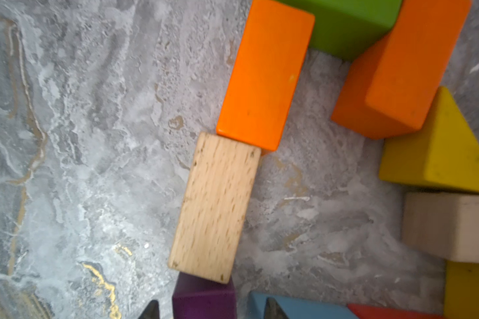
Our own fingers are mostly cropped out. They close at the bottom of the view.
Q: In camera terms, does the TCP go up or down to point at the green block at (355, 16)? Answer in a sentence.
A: In the wrist camera frame, the gripper points at the green block at (355, 16) by going up.
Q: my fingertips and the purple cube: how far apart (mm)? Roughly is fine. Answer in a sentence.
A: The distance separating the purple cube from the fingertips is 7 millimeters.
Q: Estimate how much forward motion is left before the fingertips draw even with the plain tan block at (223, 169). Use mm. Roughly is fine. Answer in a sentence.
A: In the pointing direction, the distance still to close between the jaws and the plain tan block at (223, 169) is 29 millimeters.
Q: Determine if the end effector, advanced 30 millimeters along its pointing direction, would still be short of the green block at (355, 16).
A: yes
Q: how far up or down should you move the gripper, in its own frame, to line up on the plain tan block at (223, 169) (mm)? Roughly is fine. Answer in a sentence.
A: To line the gripper up with the plain tan block at (223, 169) in its own frame, it must move 50 millimeters up.
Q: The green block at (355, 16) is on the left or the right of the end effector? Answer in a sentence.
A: Relative to my fingers, the green block at (355, 16) is on my right.
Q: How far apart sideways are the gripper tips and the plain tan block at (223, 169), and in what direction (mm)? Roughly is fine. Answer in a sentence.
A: Taken left-right from the claw, the plain tan block at (223, 169) is located 3 millimeters to the right.
